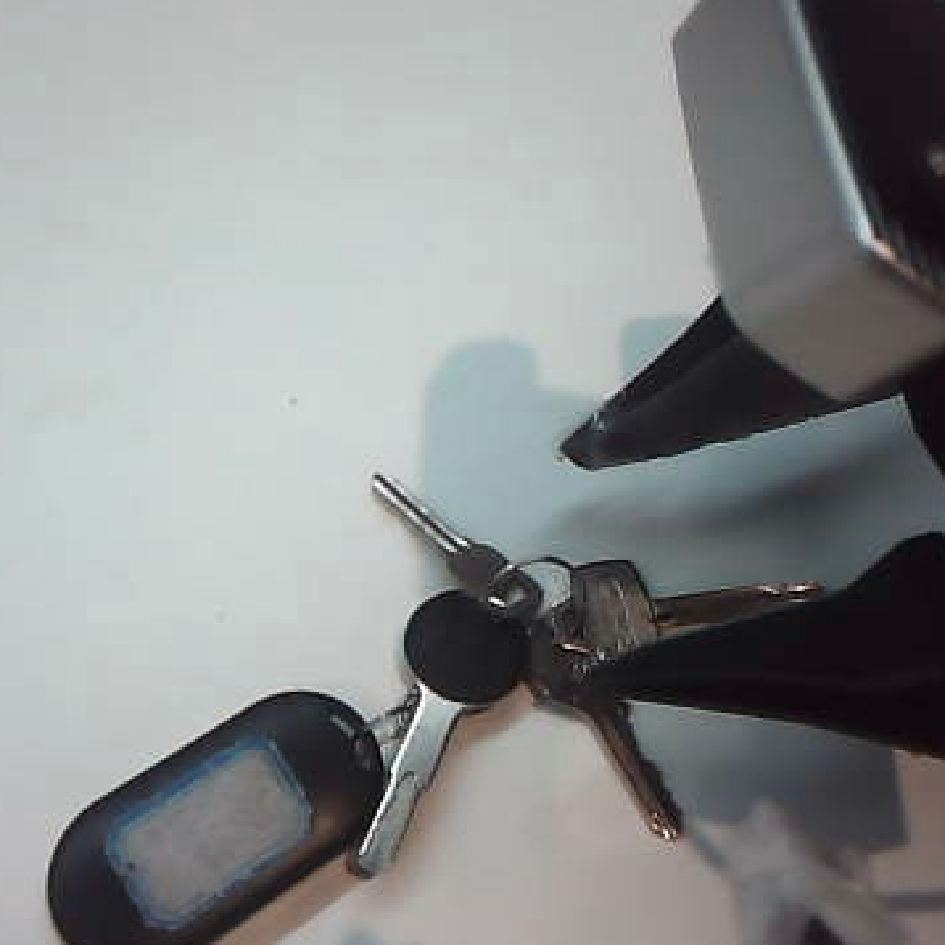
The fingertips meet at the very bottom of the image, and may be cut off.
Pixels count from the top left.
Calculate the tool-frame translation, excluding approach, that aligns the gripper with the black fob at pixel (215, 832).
left: 0.028 m; down: 0.096 m

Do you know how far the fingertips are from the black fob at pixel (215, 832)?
0.144 m

